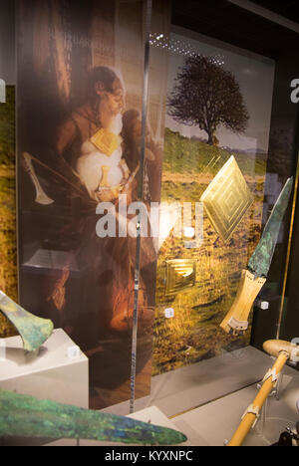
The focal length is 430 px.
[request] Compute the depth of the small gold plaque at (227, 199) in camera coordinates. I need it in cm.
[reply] 87.8 cm
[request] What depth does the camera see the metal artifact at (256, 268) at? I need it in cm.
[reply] 95.8 cm
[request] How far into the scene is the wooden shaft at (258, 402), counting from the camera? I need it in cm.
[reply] 81.4 cm
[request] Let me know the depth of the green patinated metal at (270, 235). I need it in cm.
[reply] 97.2 cm
